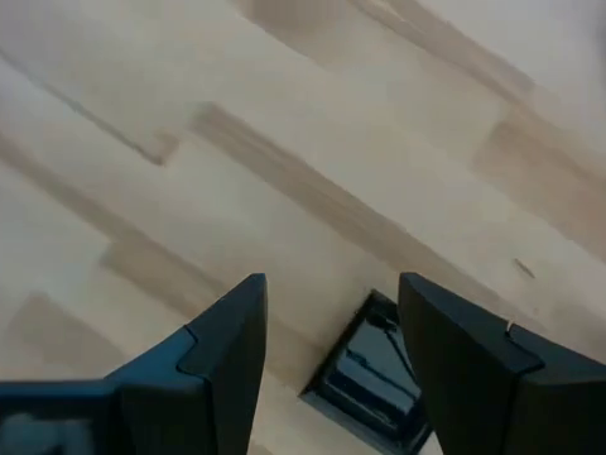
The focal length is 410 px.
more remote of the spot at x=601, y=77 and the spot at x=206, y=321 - The spot at x=601, y=77.
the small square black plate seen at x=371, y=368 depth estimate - 19.7 cm.
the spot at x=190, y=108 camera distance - 20.8 cm.
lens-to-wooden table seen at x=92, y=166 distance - 20.9 cm.
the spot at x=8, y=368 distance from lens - 21.0 cm.
